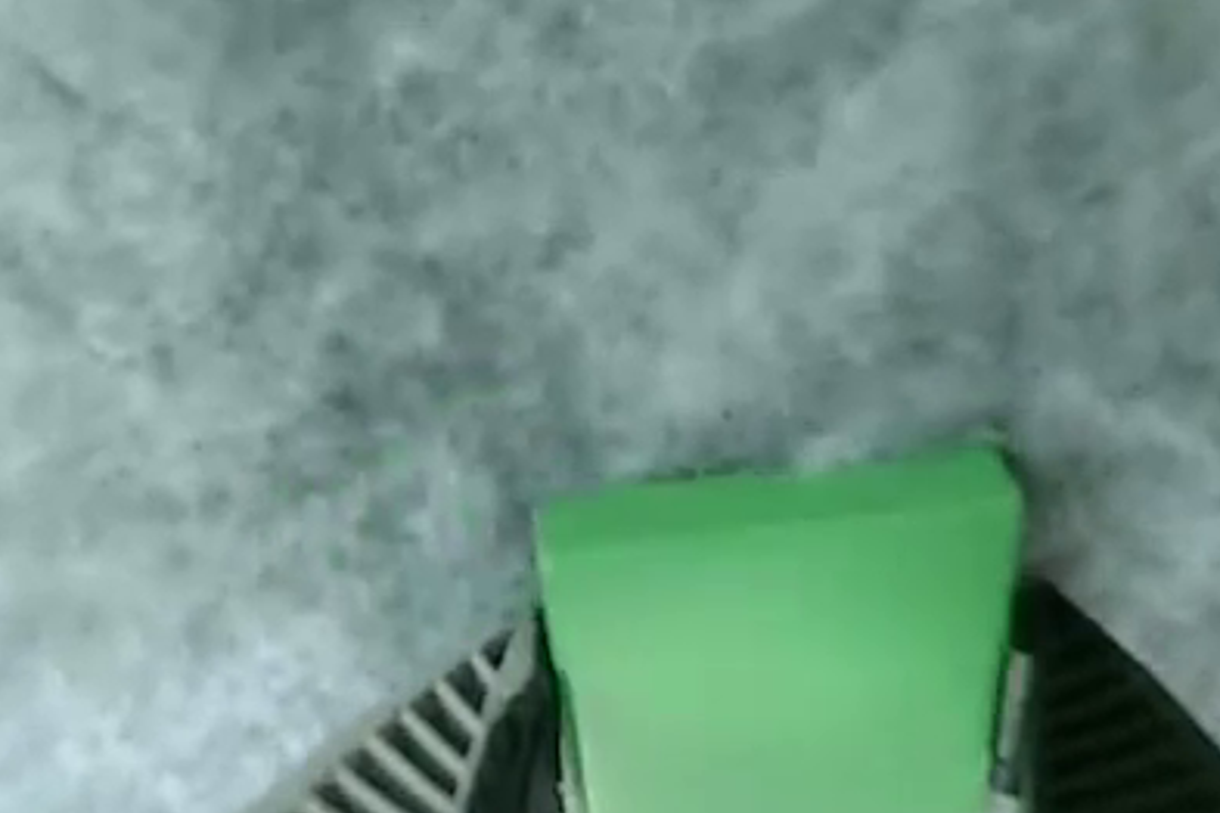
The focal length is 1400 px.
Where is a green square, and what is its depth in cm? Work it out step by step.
Position in the image: (777, 643)
Edge pixels: (567, 686), (1005, 639)
Span in the image = sqrt((1005 - 567)^2 + (686 - 639)^2) = 441 px
Physical span: about 3.5 cm
Distance = focal length * physical span / span in the image = 1400 * 3.5 / 441 = 11.1 cm
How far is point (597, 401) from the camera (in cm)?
10.3
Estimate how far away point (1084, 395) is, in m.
0.11
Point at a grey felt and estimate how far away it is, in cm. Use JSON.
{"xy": [287, 153], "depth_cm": 9.1}
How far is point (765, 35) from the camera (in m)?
0.09
